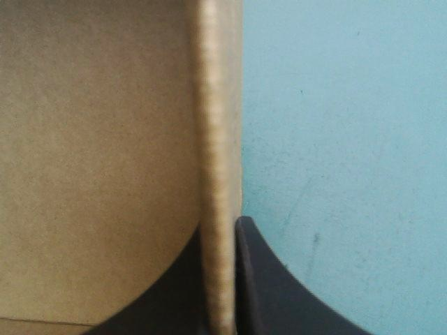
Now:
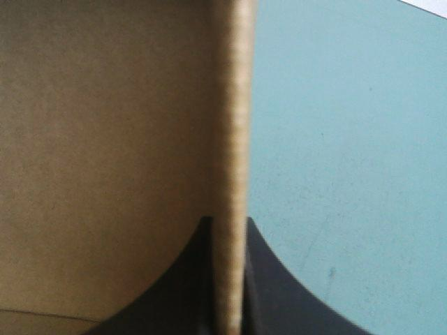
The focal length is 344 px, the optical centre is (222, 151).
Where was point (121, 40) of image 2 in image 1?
out of view
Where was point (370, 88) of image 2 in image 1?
[357, 33]
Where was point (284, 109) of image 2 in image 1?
[257, 69]
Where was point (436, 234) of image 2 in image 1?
[443, 189]
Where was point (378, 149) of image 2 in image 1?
[369, 100]
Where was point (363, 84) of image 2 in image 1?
[349, 29]
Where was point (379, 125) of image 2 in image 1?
[369, 73]
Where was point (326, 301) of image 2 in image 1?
[311, 268]
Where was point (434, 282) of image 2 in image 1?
[441, 243]
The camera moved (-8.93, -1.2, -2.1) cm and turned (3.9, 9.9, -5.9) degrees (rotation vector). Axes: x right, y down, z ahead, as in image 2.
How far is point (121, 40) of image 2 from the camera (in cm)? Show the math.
In image 1: out of view, so can't triangulate
Depth by eye ≈ 15.8 cm
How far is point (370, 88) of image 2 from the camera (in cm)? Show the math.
In image 1: (357, 33)
Lens distortion: small
Without the rotation = (357, 33) rotated by (-3.9, -9.9, 5.9) degrees = (300, 74)
Parallax in x = 300 - 370 = -70 px
Pixels from centre = 300 - 222 = 78 px
Depth = (focal length × move right - pixels from centre × move ahead) / parallax = (344 × (-8.93) - 78 × (-2.1)) / (-70) = (-3071.92 - (-163.8)) / (-70) = -2908.12 / (-70) = 41.5 cm
